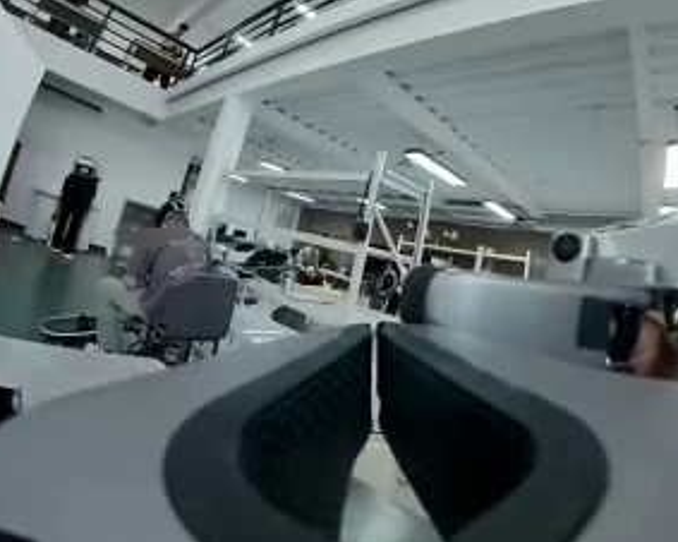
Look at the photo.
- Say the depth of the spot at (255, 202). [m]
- 4.899 m
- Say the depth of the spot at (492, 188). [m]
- 4.710 m
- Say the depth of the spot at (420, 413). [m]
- 0.098 m
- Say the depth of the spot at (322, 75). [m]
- 2.651 m
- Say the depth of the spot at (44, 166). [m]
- 4.532 m
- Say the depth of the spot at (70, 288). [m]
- 3.507 m
